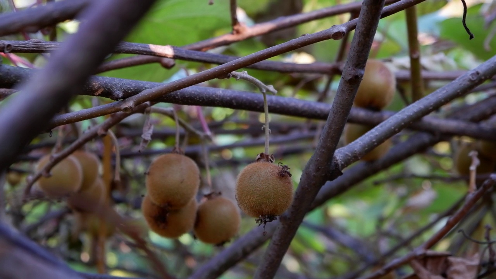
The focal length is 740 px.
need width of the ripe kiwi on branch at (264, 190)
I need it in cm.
Somewhere near 3.7cm.
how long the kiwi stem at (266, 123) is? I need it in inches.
1.7in, roughly.
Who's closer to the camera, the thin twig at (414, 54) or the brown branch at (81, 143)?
The brown branch is closer to the camera.
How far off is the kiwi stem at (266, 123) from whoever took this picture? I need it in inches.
Close to 19.8in.
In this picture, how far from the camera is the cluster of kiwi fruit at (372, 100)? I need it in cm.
65.7cm, roughly.
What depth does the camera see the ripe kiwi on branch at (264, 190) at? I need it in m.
The depth is 0.483m.
